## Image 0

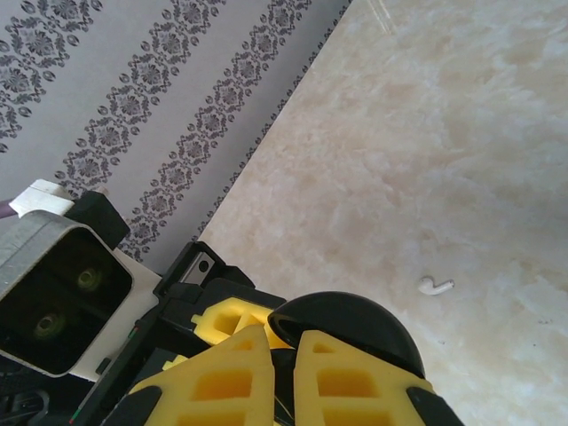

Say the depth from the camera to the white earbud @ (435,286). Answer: 350 millimetres.
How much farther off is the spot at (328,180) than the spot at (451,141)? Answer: The spot at (328,180) sits 96 millimetres further back.
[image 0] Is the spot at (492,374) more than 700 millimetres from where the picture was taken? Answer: No
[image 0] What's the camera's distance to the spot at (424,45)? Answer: Looks like 494 millimetres.
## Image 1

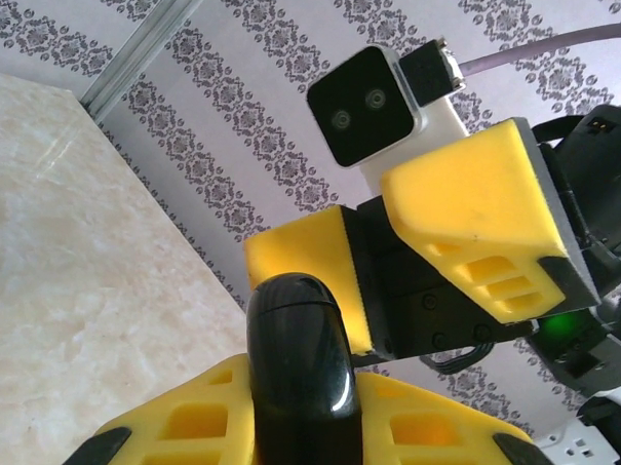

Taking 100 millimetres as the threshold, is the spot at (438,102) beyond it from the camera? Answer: Yes
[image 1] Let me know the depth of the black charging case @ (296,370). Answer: 69 millimetres from the camera.
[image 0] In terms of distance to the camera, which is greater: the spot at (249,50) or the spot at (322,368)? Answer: The spot at (249,50) is further.
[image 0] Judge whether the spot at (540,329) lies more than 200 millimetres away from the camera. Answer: Yes
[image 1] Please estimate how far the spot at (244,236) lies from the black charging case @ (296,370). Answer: It comes to 696 millimetres.
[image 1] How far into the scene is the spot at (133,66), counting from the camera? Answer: Somewhere near 759 millimetres.
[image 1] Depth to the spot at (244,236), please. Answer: Roughly 755 millimetres from the viewpoint.
